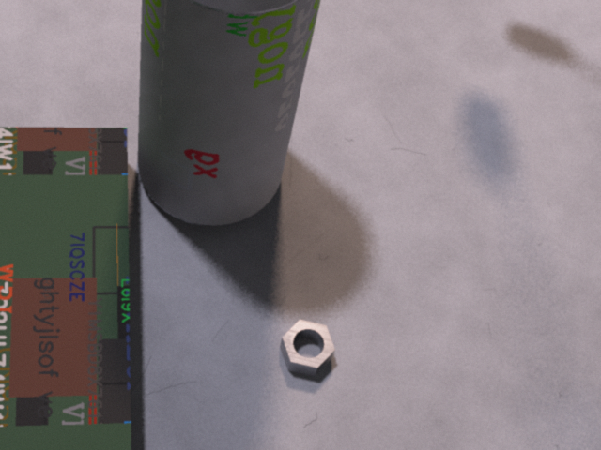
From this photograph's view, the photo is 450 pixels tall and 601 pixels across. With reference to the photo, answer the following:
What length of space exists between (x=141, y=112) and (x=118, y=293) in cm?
6.1

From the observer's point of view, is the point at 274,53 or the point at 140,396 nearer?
the point at 274,53

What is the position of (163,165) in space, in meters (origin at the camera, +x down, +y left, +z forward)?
(-0.020, 0.046, 0.443)

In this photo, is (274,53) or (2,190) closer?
(274,53)

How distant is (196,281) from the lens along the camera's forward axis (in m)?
0.462

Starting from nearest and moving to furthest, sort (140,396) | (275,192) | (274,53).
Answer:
(274,53) < (140,396) < (275,192)

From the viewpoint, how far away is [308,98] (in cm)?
50.4

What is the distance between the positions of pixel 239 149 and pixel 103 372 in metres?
0.083

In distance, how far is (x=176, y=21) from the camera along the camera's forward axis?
370 millimetres

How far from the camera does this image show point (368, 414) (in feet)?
1.465

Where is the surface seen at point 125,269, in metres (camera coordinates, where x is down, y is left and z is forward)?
(0.015, 0.058, 0.433)

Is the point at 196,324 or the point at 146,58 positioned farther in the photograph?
the point at 196,324

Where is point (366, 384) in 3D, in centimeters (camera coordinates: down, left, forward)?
(5.5, -2.3, 45.2)

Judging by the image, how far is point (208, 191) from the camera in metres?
0.446

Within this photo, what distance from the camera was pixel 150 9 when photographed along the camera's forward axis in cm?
38.0

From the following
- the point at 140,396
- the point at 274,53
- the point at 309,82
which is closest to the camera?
the point at 274,53

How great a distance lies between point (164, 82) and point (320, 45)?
0.421 ft

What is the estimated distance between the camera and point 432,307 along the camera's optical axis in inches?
18.45

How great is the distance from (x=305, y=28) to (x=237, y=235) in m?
0.111

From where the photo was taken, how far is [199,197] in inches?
17.72

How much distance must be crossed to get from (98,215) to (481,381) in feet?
0.473

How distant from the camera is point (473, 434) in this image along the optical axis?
448 mm

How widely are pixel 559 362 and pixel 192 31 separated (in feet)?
0.610
